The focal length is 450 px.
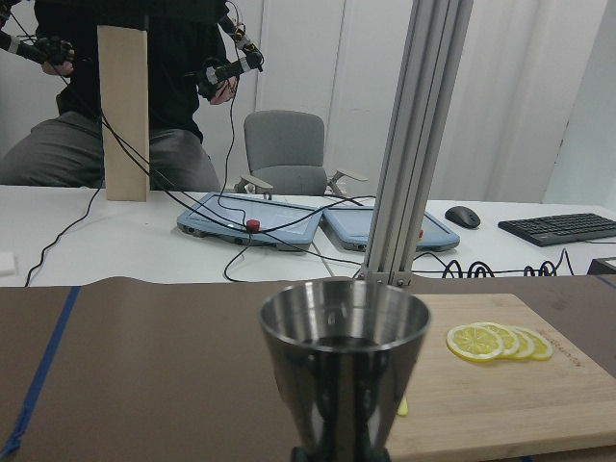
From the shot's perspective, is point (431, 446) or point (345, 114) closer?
point (431, 446)

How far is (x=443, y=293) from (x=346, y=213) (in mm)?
527

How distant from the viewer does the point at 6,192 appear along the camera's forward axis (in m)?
1.062

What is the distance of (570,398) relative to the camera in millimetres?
427

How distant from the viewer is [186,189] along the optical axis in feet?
4.172

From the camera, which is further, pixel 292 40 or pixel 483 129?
pixel 483 129

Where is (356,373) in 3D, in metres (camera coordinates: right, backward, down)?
(0.012, -0.107, 0.034)

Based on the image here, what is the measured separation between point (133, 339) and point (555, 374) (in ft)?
1.431

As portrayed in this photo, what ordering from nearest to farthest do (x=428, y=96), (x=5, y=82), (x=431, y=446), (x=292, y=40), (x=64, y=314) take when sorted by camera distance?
1. (x=431, y=446)
2. (x=64, y=314)
3. (x=428, y=96)
4. (x=5, y=82)
5. (x=292, y=40)

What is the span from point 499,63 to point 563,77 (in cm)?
40.5

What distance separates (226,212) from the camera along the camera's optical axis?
102.7 centimetres

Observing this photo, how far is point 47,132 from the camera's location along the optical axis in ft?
4.107

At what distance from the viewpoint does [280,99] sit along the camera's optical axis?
2.400 meters

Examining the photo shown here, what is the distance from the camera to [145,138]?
107.8 centimetres

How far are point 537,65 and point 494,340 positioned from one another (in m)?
2.233

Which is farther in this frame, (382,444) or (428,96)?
(428,96)

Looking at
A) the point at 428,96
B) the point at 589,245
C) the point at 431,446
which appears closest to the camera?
the point at 431,446

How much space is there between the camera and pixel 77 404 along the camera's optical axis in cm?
37.2

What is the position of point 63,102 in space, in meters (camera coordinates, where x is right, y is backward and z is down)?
(-0.767, -1.394, -0.409)

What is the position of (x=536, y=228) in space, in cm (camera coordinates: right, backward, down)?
(62.6, -122.9, -1.4)

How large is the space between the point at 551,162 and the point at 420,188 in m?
1.994

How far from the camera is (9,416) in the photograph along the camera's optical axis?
1.158ft

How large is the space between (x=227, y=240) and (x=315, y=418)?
85.4 cm
